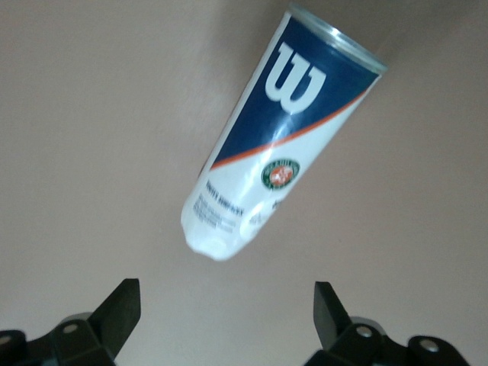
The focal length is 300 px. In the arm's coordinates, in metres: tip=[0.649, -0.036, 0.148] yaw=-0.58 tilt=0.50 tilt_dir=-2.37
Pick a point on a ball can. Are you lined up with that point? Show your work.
Ball can: at (278, 141)
Spot straight below the gripper: (245, 206)
Gap right in the image ≈ 0.024 m
Gap up in the image ≈ 0.058 m
Image right, in the arm's axes = (cos(yaw), sin(yaw)) = (cos(-0.58), sin(-0.58)) = (0.836, -0.548)
Image up, in the arm's axes = (-sin(yaw), cos(yaw)) = (0.548, 0.836)
Move = gap right × image right + gap up × image up = 0.024 × (0.836, -0.548) + 0.058 × (0.548, 0.836) = (0.052, 0.035) m
Target = tip + move = (0.649, -0.036) + (0.052, 0.035) = (0.701, -0.001) m
Distance to move = √(0.052² + 0.035²) = 0.063 m
Lined up (within 0.02 m)? 0.063 ≥ 0.02, so no
